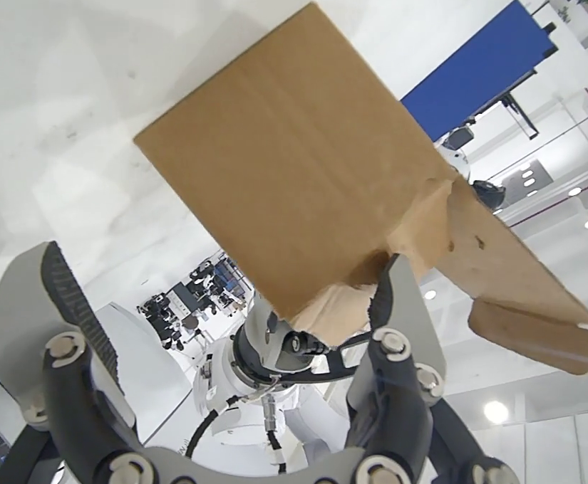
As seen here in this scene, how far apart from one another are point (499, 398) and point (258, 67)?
22.014 feet

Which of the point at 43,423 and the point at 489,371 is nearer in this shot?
the point at 43,423

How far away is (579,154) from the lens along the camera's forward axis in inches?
280.45

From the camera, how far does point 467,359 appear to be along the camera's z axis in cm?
622.4

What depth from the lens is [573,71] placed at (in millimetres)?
6516

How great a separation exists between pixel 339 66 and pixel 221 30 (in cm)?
4.3

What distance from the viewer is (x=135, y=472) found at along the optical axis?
0.055 m

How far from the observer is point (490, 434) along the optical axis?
208.50 inches

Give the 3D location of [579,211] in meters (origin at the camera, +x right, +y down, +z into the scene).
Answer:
(5.508, -0.603, 6.978)

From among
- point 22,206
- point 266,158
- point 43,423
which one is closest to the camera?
point 43,423

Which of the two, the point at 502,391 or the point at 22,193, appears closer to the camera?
the point at 22,193

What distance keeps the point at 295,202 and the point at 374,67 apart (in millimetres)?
207

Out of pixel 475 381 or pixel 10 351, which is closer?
pixel 10 351

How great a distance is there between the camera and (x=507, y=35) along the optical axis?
2.786 ft

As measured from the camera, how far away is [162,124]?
0.369ft

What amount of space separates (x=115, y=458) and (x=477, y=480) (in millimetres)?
75

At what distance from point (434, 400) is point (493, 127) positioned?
26.402 feet

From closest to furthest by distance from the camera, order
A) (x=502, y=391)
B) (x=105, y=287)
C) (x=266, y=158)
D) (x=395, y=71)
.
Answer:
1. (x=266, y=158)
2. (x=105, y=287)
3. (x=395, y=71)
4. (x=502, y=391)

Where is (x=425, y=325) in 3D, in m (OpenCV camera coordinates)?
(0.038, 0.024, 0.102)

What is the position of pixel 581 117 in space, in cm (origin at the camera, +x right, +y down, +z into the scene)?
(545.4, -237.5, 682.8)

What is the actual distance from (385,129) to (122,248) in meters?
0.165

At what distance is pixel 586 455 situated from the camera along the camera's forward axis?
438.3 cm

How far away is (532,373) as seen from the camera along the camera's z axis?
531.3cm
